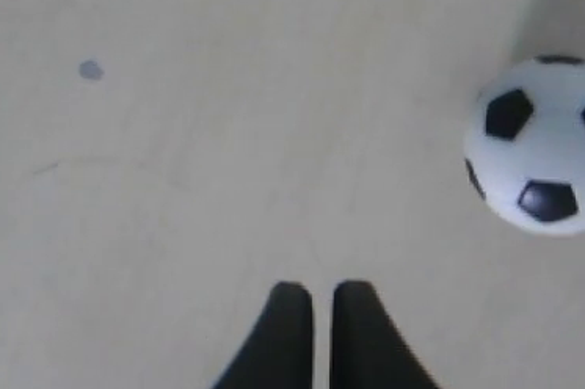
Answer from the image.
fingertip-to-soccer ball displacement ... 0.04 meters to the right, 0.02 meters up, 0.03 meters forward
